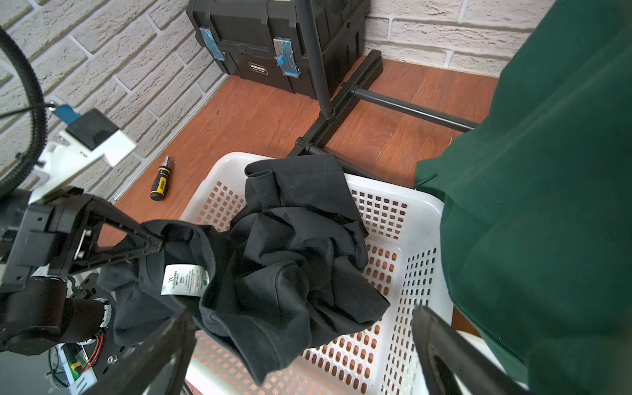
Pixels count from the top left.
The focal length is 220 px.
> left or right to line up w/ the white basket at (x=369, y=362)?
That's right.
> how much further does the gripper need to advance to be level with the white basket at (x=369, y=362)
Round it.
About 10 centimetres, forward only.
